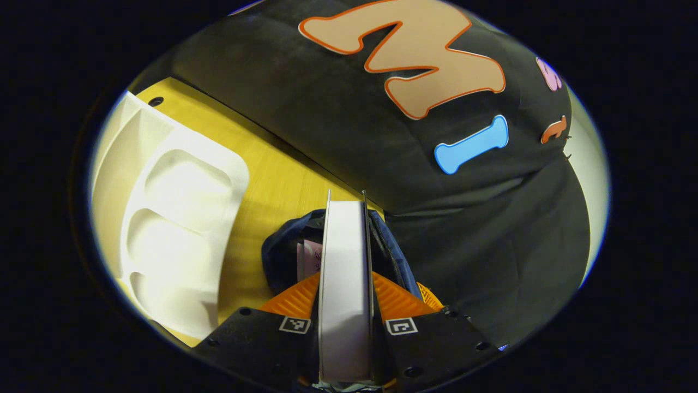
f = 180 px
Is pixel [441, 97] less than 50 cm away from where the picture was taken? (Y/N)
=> Y
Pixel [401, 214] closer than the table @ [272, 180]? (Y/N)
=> N
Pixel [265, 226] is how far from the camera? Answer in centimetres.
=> roughly 34.4 cm
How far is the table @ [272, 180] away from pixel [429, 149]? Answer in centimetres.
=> roughly 42.0 cm
